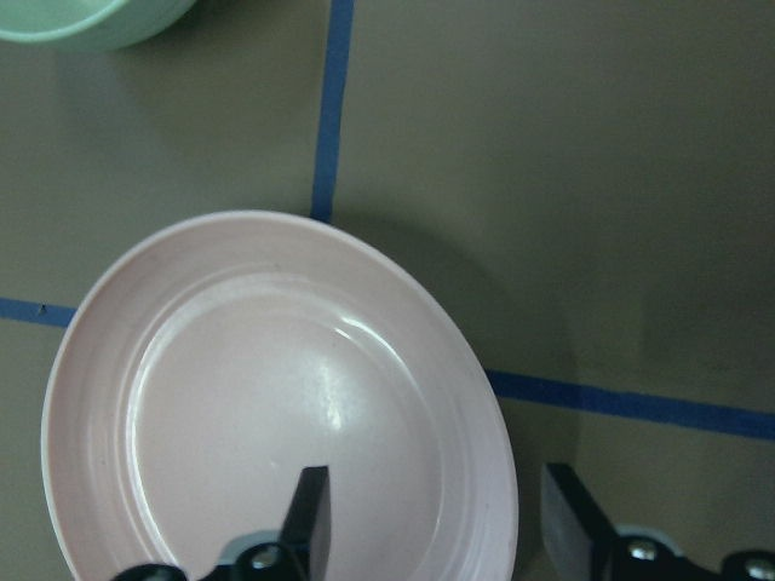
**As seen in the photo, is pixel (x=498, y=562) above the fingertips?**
No.

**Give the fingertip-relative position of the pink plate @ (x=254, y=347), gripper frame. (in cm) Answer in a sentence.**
Move 7.2 cm left, 2.4 cm up and 8.9 cm forward.

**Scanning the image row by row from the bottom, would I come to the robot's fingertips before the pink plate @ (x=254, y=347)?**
Yes.

